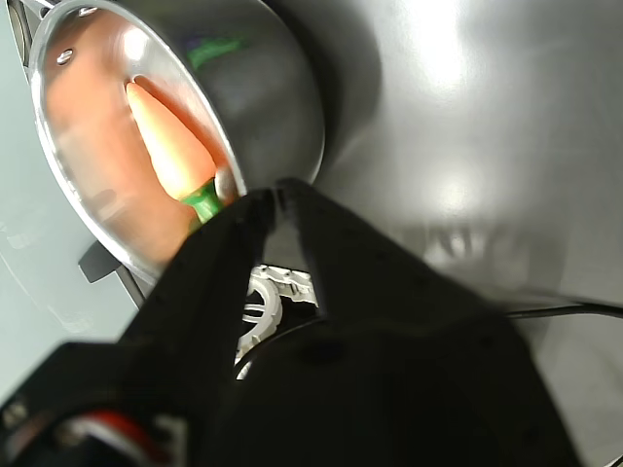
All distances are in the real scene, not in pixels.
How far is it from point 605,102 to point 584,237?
8.6 centimetres

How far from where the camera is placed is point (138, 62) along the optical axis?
297mm

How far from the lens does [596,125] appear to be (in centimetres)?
16.1

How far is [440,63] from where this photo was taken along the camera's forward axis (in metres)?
0.19

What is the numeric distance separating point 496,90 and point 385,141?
7.8 cm

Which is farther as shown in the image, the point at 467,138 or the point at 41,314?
the point at 41,314

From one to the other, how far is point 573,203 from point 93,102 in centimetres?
35.3

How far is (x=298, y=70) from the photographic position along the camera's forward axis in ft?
0.69

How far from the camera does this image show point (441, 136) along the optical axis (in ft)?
0.72

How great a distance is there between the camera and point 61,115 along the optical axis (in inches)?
10.83

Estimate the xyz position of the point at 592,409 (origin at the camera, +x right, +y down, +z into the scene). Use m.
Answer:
(0.265, 0.158, 0.270)

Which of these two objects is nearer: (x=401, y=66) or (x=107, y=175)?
(x=401, y=66)

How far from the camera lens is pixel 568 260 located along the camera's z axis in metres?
0.21

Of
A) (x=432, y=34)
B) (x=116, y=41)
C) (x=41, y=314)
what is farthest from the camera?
(x=41, y=314)

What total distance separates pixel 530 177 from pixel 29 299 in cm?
56.0

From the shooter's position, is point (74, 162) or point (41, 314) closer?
point (74, 162)

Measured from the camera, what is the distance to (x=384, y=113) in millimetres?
231

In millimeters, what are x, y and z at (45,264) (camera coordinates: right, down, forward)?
(-341, 37, 471)

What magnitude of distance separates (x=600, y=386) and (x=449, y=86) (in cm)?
27.3

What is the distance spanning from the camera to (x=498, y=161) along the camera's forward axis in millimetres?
208

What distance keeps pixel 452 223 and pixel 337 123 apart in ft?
0.31

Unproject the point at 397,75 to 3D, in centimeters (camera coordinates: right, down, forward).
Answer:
(5.2, -8.8, 21.1)

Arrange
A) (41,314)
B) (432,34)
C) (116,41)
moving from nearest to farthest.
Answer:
(432,34) → (116,41) → (41,314)
